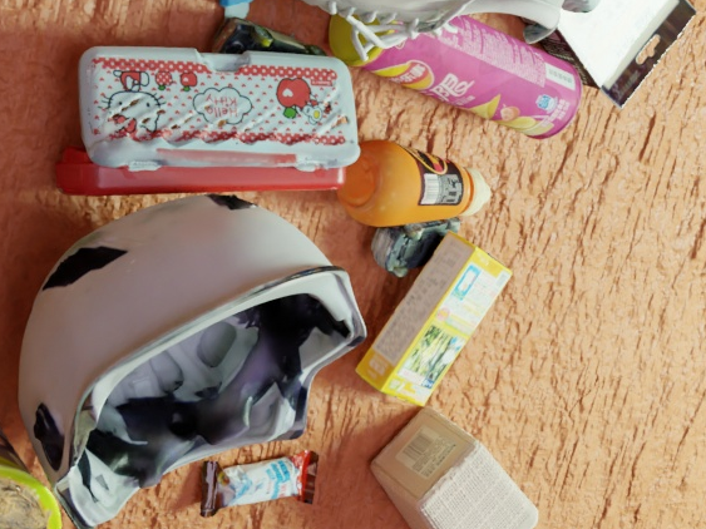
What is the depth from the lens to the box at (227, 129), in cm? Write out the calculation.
Edges: (64, 152), (360, 150)
True size across the line of sight ≈ 20.2 cm
Size in pixels = sqrt((360 - 64)^2 + (152 - 150)^2) = 296 px
Focal length ≈ 1150 px
Distance from the camera = focal length * true size / size in pixels = 1150 * 20.2 / 296 = 78.5 cm
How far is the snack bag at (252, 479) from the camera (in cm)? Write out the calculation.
Edges: (203, 489), (316, 475)
True size across the line of sight ≈ 9.2 cm
Size in pixels = sqrt((316 - 203)^2 + (489 - 475)^2) = 114 px
Distance from the camera = focal length * true size / size in pixels = 1150 * 9.2 / 114 = 92.8 cm
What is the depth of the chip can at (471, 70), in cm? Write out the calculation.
Edges: (331, 16), (576, 113)
True size across the line of sight ≈ 20.3 cm
Size in pixels = sqrt((576 - 331)^2 + (113 - 16)^2) = 264 px
Distance from the camera = focal length * true size / size in pixels = 1150 * 20.3 / 264 = 88.4 cm
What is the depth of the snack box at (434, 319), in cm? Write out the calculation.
Edges: (482, 250), (384, 393)
True size across the line of sight ≈ 14.4 cm
Size in pixels = sqrt((482 - 384)^2 + (393 - 250)^2) = 173 px
Distance from the camera = focal length * true size / size in pixels = 1150 * 14.4 / 173 = 95.7 cm
